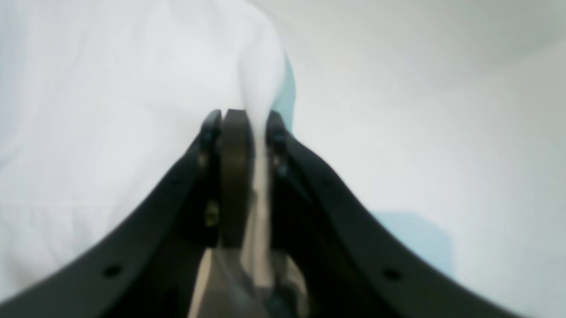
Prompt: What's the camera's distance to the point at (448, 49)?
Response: Approximately 11 cm.

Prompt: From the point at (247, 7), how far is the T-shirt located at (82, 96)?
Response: Looks like 8 cm.

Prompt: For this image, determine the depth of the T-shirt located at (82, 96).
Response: That's 13 cm.

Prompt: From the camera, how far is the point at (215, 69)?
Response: It's 12 cm away.

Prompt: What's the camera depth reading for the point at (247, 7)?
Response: It's roughly 12 cm from the lens.

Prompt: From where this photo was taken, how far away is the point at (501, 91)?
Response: About 11 cm from the camera.

